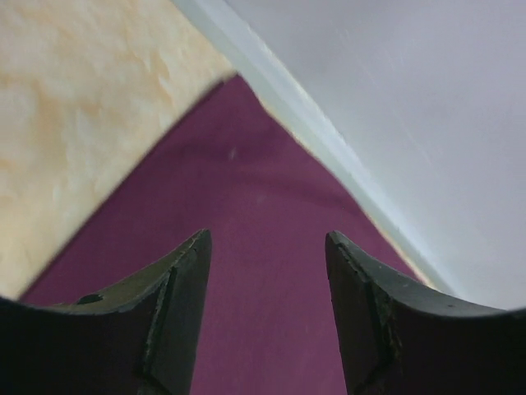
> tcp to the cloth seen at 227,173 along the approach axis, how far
141 millimeters
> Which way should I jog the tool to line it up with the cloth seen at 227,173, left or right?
left
